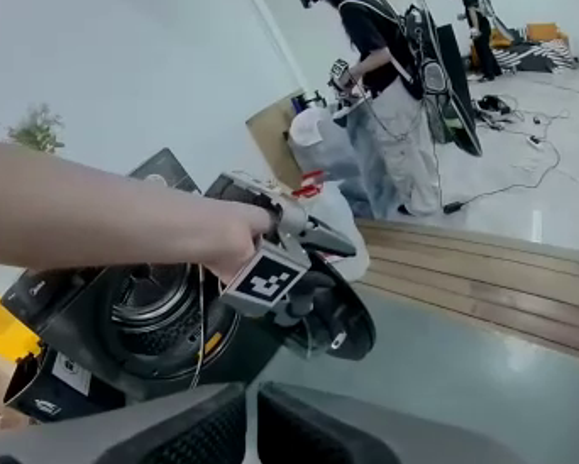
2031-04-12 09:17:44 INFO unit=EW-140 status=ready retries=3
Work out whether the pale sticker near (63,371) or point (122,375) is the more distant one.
Probably the pale sticker near (63,371).
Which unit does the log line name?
EW-140
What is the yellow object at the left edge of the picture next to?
It is next to the dark washing machine.
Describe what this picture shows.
A person's arm reaches out with a gripper device bearing a black and white square marker, in front of a dark front-loading washing machine, while other people stand in a bright room behind.
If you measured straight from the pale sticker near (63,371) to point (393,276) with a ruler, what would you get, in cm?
I get 153.8 centimeters.
